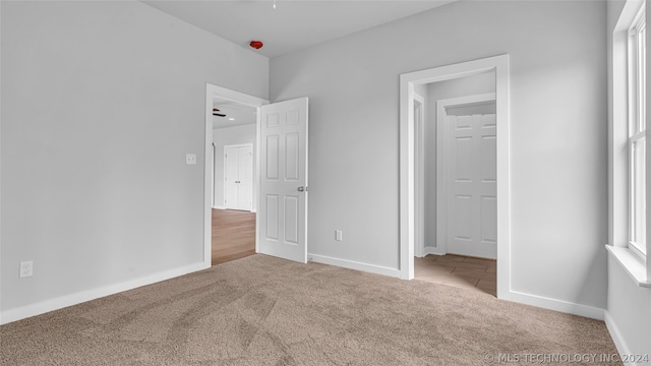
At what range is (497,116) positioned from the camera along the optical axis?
2859 mm

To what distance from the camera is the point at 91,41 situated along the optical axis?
2.86 meters

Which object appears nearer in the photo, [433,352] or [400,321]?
[433,352]

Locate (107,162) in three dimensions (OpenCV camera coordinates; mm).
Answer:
(-1961, -187, 2965)

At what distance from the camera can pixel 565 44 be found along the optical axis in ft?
8.52

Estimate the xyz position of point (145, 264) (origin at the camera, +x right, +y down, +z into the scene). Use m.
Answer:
(-1.78, 0.81, 3.27)

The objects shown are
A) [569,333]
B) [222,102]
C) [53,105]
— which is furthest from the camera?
[222,102]

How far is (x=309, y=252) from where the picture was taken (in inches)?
166

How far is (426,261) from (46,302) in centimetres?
386

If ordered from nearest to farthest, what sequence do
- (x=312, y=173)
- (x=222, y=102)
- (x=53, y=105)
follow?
(x=53, y=105) → (x=312, y=173) → (x=222, y=102)

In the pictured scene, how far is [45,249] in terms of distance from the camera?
8.51 ft

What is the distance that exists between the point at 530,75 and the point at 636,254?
1.53 metres

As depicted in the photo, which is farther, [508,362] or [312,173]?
[312,173]

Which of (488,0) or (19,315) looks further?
(488,0)

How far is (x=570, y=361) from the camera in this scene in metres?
1.91

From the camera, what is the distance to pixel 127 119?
3.11 metres

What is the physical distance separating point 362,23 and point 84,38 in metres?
2.64

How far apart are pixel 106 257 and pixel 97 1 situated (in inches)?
89.1

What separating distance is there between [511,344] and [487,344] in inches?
5.9

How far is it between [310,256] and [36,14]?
11.3 ft

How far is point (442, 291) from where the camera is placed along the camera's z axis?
3.06 metres

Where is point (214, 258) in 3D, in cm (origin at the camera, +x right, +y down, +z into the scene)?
(-144, 98, 427)

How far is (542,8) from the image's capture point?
2.69 m
